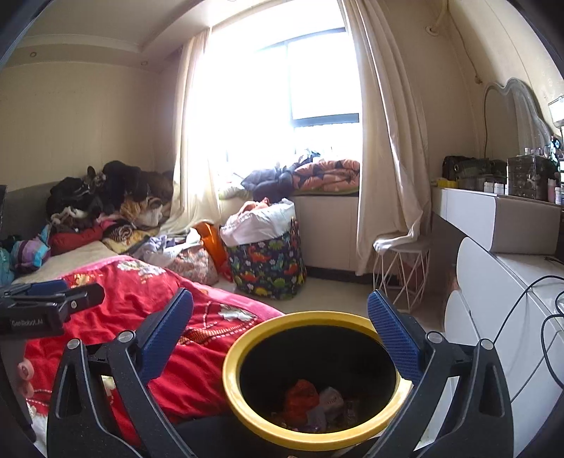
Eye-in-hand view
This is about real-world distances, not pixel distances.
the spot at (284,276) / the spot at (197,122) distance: 1.6 metres.
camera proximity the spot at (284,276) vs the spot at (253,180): The spot at (284,276).
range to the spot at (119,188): 1.5 metres.
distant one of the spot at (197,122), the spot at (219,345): The spot at (197,122).
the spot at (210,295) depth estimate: 0.5 metres.
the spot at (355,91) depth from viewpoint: 1.8 metres.
